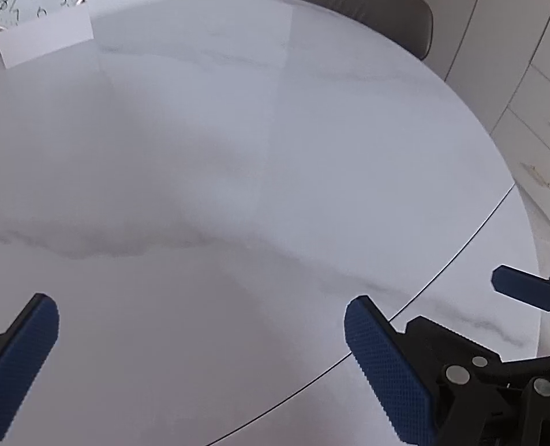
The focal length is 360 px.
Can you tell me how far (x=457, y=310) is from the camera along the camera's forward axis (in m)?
0.374

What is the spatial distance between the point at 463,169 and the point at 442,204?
0.108 metres

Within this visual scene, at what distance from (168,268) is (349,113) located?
1.208 feet

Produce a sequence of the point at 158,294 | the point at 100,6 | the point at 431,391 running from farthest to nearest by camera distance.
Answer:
the point at 100,6, the point at 158,294, the point at 431,391

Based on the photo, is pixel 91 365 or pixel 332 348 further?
pixel 332 348

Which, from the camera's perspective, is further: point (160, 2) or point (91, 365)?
point (160, 2)

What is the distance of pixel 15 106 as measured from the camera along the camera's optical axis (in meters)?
0.438

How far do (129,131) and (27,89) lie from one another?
0.791 ft

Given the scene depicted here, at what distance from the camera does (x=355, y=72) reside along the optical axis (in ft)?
2.028

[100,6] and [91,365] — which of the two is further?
[100,6]

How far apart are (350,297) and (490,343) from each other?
0.199m

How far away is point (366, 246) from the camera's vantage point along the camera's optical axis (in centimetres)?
40.0

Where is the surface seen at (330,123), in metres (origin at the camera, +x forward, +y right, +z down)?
(0.515, 0.087, -0.147)

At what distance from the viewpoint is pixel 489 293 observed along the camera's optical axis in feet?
1.298

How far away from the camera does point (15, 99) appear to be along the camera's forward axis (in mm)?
448

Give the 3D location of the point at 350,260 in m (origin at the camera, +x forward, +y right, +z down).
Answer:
(0.387, 0.084, 0.041)

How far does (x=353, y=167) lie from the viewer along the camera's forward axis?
46.9 cm

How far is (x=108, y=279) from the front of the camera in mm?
323

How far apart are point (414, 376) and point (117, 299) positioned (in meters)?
0.301

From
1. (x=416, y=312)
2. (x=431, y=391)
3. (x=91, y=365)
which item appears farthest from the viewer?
(x=416, y=312)

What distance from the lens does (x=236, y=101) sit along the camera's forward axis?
0.507 meters

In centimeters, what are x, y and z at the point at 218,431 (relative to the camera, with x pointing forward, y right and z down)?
(26.6, -4.0, 18.0)

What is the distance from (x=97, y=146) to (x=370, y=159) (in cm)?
37.1
